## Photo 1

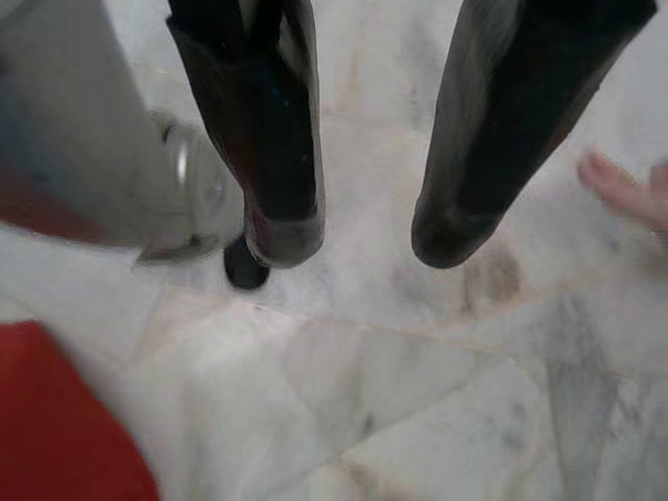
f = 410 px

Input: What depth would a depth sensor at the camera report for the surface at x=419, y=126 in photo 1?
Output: ~62.2 centimeters
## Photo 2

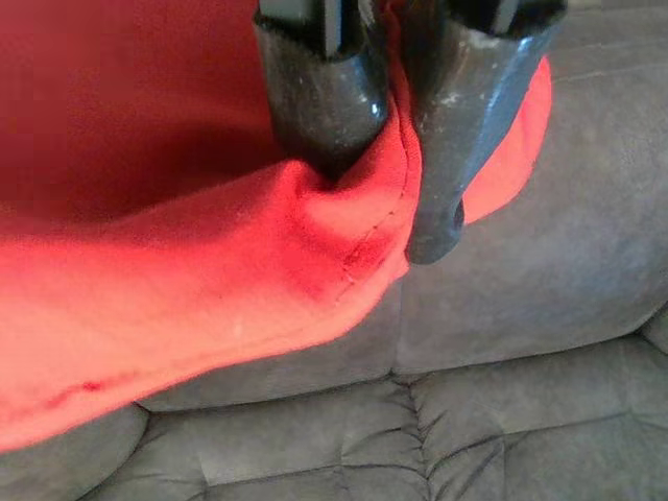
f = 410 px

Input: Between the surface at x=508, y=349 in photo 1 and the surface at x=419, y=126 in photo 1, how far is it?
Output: ~36.3 centimeters
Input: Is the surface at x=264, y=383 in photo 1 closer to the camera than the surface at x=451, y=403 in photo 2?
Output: yep
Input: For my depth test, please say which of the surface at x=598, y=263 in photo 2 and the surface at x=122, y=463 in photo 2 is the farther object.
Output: the surface at x=122, y=463 in photo 2
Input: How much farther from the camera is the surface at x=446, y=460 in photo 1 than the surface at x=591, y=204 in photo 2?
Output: 13.7 centimeters
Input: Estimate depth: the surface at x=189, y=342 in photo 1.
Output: ~60.1 centimeters
